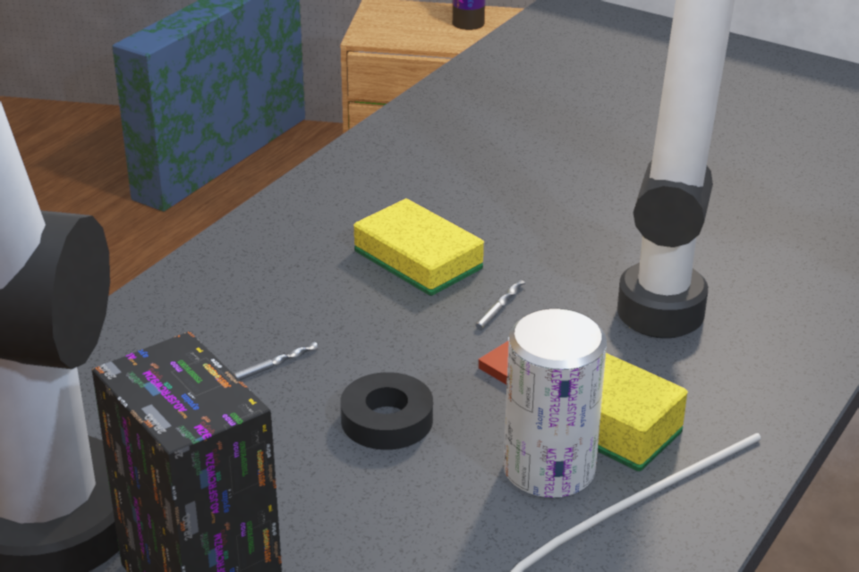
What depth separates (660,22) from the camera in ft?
5.660

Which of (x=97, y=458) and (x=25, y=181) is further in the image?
(x=97, y=458)

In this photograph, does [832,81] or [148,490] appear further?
[832,81]

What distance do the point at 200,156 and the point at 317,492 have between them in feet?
7.318

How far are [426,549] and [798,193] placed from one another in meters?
0.591

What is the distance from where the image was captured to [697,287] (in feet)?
3.968

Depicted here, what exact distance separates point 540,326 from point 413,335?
0.713ft

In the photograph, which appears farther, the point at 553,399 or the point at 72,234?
the point at 553,399

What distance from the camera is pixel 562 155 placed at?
4.800 feet

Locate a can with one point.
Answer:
[553,402]

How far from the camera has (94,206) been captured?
3175 millimetres

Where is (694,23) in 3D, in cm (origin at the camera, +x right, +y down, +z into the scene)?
(19.0, -18.8, 106.9)

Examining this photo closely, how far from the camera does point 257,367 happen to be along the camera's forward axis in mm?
1165

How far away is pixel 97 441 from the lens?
1045mm

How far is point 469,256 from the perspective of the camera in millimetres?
1272

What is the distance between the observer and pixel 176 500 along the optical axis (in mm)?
858

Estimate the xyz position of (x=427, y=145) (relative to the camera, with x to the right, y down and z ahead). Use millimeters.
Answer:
(-2, -140, 1478)

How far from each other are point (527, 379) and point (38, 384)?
1.037ft
